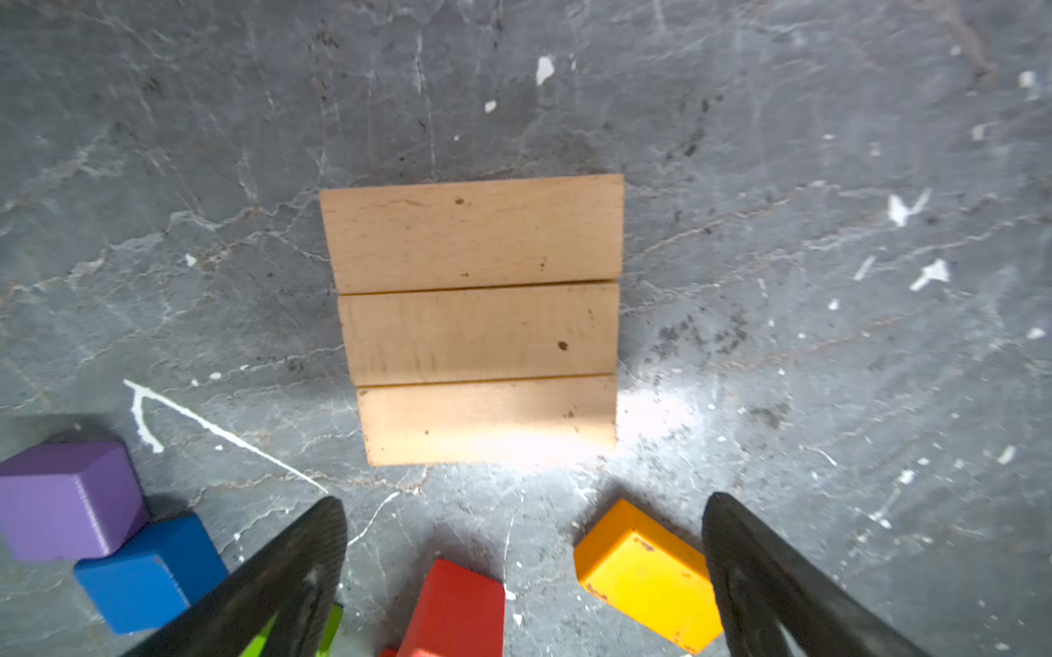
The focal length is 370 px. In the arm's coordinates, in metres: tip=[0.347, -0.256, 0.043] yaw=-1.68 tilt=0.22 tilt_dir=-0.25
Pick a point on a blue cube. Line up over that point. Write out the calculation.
Blue cube: pixel (144, 585)
Where the gripper would land: (519, 471)
Offset right in the image ≈ -0.123 m
Offset up in the image ≈ -0.038 m
Image right, in the arm's axes = (cos(yaw), sin(yaw)) = (cos(-1.68), sin(-1.68)) = (-0.109, -0.994)
Image up, in the arm's axes = (-sin(yaw), cos(yaw)) = (0.994, -0.109)
Move = offset right × image right + offset up × image up = -0.123 × (-0.109, -0.994) + (-0.038) × (0.994, -0.109) = (-0.024, 0.126) m
New position = tip + move = (0.347, -0.256) + (-0.024, 0.126) = (0.323, -0.130) m
Length of the move = √((-0.024)² + 0.126²) = 0.128 m
Lined up before the move (within 0.02 m)? 0.128 ≥ 0.02, so no
